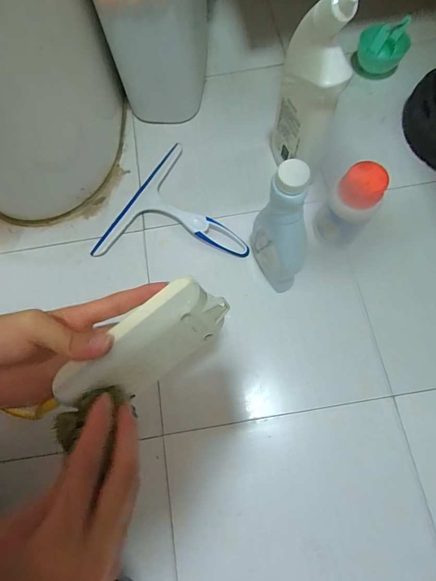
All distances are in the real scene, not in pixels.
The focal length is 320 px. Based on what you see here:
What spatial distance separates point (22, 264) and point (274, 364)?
16.35 inches

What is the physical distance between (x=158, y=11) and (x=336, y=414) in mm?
555

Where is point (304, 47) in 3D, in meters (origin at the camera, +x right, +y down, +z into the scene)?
(0.097, -0.271, 0.354)

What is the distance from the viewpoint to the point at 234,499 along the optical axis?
38.7cm

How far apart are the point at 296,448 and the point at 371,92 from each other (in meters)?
0.616

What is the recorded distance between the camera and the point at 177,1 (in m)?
0.388

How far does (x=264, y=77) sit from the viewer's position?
60.0cm

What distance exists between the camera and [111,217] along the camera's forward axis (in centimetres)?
51.2

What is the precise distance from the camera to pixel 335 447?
0.395 m

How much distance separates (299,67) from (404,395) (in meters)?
0.426

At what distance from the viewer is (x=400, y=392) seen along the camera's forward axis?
0.411 metres

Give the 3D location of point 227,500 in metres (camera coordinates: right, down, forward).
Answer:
(0.012, 0.257, 0.387)

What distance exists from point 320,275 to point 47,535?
16.11 inches

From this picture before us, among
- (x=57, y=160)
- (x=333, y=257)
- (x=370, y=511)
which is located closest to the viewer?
(x=370, y=511)

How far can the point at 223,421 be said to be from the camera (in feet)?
1.351

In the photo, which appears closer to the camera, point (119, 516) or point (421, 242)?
point (119, 516)

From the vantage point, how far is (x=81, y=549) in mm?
174

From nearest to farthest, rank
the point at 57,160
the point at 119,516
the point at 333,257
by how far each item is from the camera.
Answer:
the point at 119,516, the point at 333,257, the point at 57,160

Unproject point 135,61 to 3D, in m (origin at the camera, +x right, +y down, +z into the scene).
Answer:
(-0.120, -0.335, 0.463)

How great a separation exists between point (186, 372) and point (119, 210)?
11.11 inches

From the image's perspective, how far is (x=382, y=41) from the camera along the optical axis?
1.886ft

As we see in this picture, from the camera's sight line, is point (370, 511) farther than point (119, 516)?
Yes

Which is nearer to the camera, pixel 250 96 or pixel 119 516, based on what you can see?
pixel 119 516
